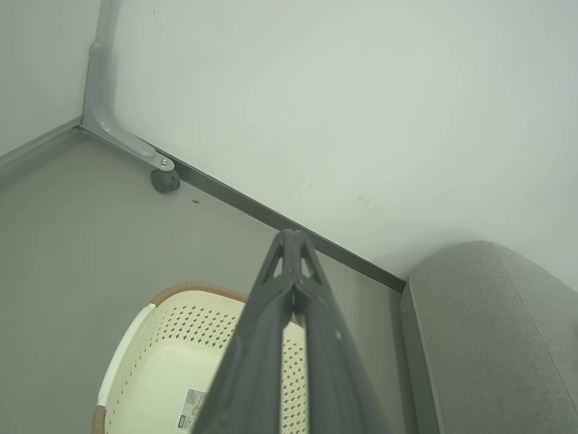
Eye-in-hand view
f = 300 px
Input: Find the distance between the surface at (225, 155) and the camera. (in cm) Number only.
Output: 71.9
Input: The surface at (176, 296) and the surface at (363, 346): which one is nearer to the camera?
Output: surface at (176, 296)
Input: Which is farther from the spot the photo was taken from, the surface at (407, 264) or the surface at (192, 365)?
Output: surface at (407, 264)
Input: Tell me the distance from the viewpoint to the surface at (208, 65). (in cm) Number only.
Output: 59.8
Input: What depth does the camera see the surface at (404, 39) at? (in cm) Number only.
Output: 52.6
